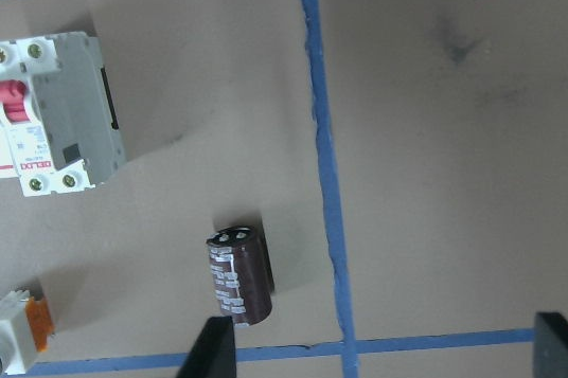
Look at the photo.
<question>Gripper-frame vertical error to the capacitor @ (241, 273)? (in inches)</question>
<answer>down 0.9 in</answer>
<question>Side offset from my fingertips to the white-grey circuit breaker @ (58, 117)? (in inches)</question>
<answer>left 5.7 in</answer>
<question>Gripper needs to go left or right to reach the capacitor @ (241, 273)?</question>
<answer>left</answer>
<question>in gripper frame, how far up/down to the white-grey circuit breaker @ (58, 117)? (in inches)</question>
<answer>up 2.6 in</answer>
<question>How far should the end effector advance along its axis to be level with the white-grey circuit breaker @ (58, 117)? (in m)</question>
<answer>0.075 m</answer>
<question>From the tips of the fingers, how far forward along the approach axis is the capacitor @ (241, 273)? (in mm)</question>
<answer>112 mm</answer>
